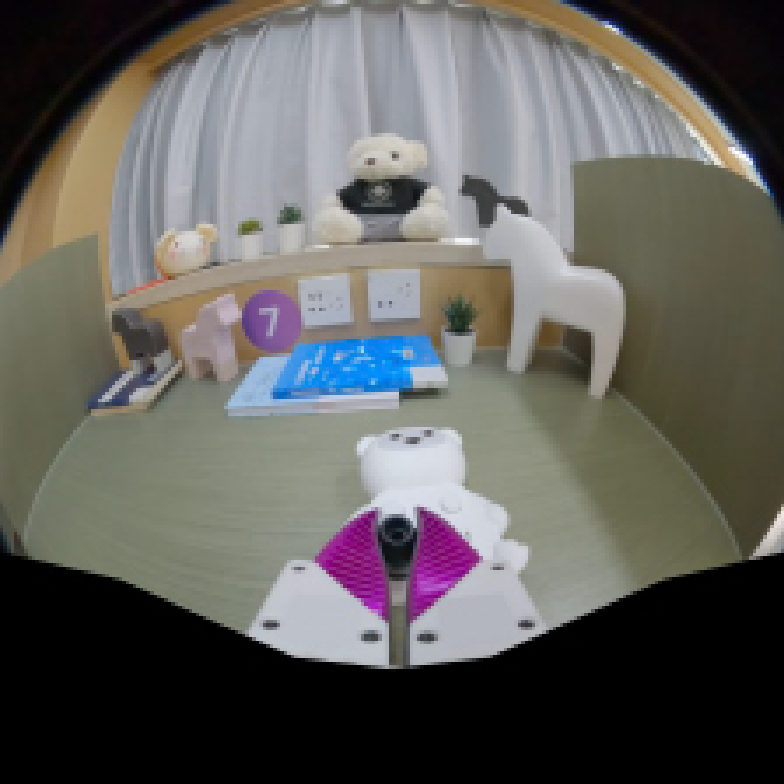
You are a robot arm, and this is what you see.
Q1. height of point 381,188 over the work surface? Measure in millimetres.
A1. 302

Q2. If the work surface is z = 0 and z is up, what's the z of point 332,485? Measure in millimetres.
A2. 0

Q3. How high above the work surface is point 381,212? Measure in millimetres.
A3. 252

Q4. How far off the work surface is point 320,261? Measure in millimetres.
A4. 173

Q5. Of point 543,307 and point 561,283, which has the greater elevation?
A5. point 561,283

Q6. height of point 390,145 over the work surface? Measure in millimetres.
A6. 394

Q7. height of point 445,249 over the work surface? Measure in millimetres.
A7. 183

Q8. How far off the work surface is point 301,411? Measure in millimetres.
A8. 0

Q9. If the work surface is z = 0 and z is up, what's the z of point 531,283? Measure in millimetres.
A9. 148

